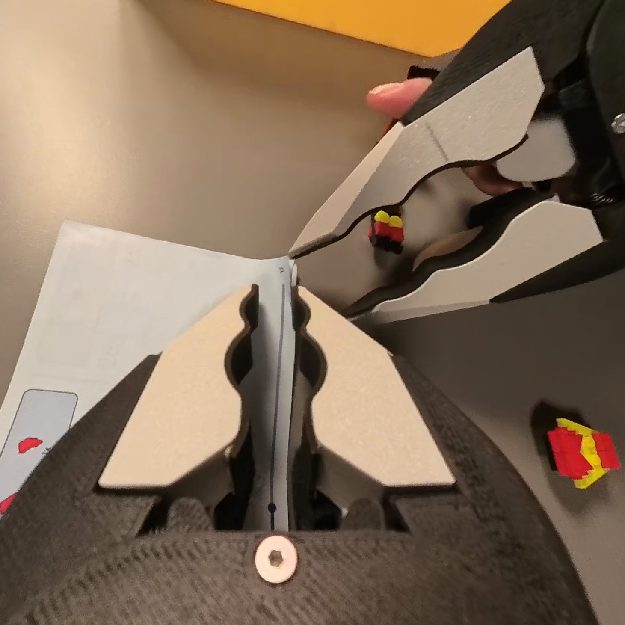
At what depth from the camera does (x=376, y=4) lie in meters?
0.241

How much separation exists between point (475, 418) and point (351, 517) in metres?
0.146

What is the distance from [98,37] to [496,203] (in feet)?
0.814

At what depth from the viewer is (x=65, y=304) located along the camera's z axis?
0.126 metres

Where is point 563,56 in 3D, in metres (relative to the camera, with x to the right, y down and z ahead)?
(0.075, -0.078, 0.117)

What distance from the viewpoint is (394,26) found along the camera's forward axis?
0.258 metres

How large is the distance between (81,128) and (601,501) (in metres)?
0.321

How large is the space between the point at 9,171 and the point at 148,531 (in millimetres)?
161

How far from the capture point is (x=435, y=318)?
0.196m

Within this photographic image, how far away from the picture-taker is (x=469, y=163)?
134mm

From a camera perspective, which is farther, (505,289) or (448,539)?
(505,289)

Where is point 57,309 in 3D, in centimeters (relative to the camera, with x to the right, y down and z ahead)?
(-9.9, 0.0, 12.4)

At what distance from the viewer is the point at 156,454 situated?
0.065m

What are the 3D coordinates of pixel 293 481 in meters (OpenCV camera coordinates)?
(-0.009, 0.069, 0.135)

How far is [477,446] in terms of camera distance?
74 mm

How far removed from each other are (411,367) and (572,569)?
0.048 meters

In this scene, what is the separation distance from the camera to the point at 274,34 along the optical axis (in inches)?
9.13

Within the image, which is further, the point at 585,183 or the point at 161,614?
the point at 585,183

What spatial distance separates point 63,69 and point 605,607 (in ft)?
1.196

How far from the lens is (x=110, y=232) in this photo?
0.142 m
